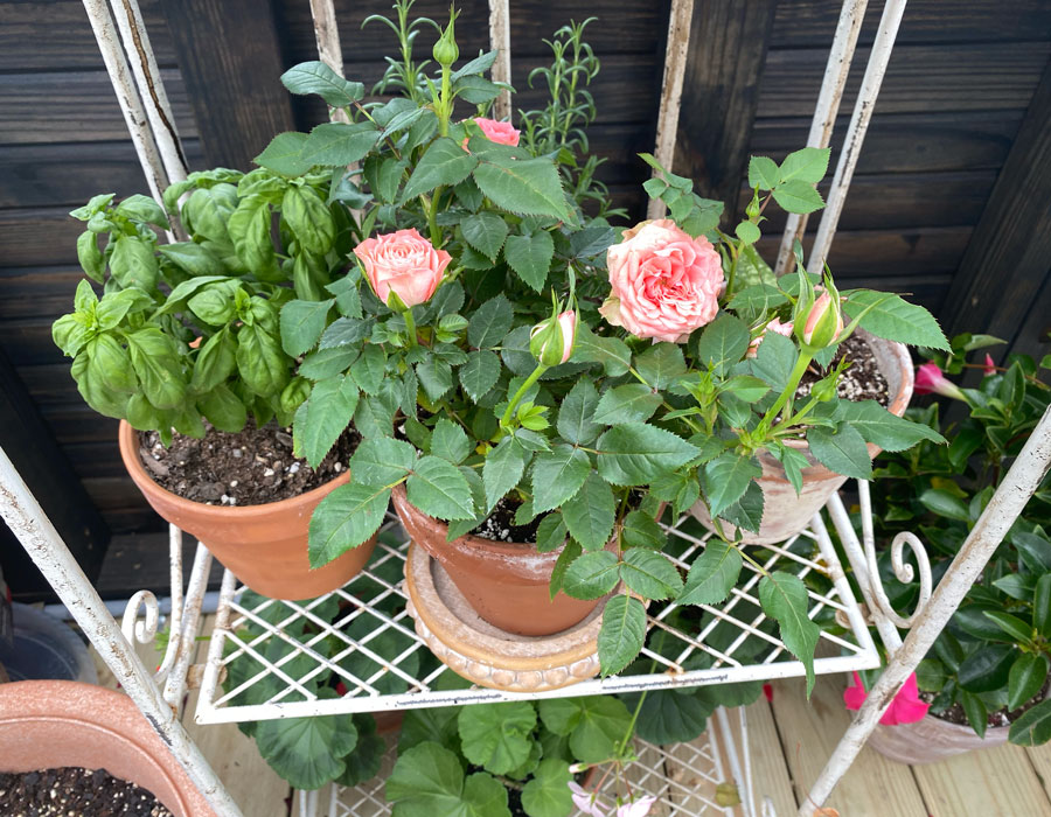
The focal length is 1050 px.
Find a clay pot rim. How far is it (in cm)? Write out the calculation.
Location: (201, 507)
Edge pixels: (124, 465), (320, 500)
Apparent span = sqrt((320 - 124)^2 + (500 - 465)^2) = 199 px
Actual span: about 13.9 cm
Distance from the camera = focal length * actual span / apparent span = 1050 * 13.9 / 199 = 73.3 cm
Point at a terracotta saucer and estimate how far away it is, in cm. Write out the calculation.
Location: (492, 642)
Edge pixels: (410, 600), (592, 677)
Apparent span = sqrt((592 - 410)^2 + (677 - 600)^2) = 198 px
Actual span: about 14.1 cm
Distance from the camera = focal length * actual span / apparent span = 1050 * 14.1 / 198 = 74.8 cm
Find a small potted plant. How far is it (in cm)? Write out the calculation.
Location: (215, 361)
Edge pixels: (180, 182), (260, 592)
Apparent span = sqrt((260 - 180)^2 + (592 - 182)^2) = 418 px
Actual span: about 27.9 cm
Distance from the camera = focal length * actual span / apparent span = 1050 * 27.9 / 418 = 70.1 cm
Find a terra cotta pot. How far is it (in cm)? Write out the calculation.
Location: (252, 532)
Edge pixels: (124, 465), (353, 577)
Apparent span = sqrt((353 - 124)^2 + (577 - 465)^2) = 255 px
Actual span: about 18.2 cm
Distance from the camera = focal length * actual span / apparent span = 1050 * 18.2 / 255 = 74.9 cm
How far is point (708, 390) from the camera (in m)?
0.601
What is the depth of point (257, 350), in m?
0.674
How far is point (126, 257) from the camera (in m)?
0.679
